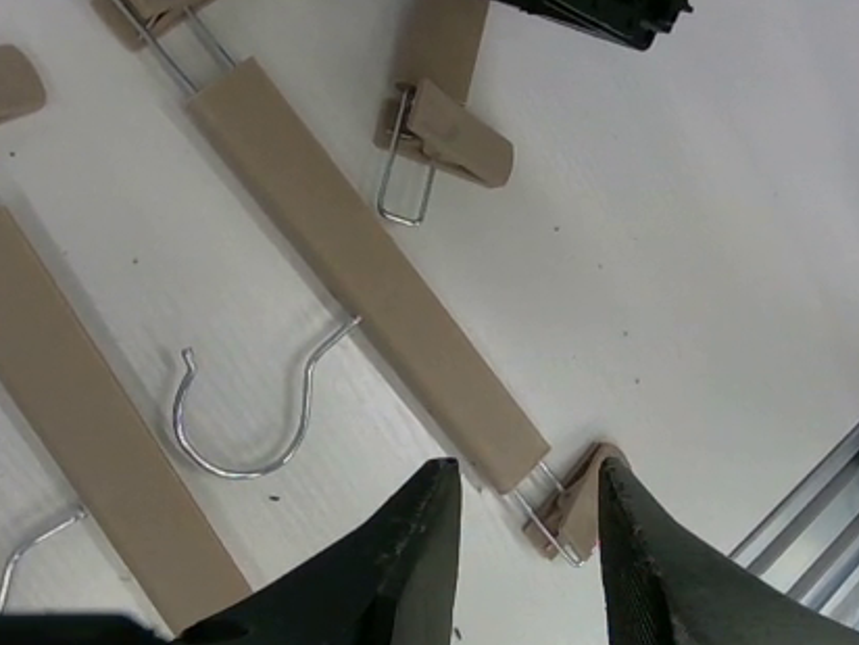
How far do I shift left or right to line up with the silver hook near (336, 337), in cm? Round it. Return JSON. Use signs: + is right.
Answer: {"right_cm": -7}
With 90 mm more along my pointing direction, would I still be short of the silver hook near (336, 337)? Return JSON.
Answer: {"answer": true}
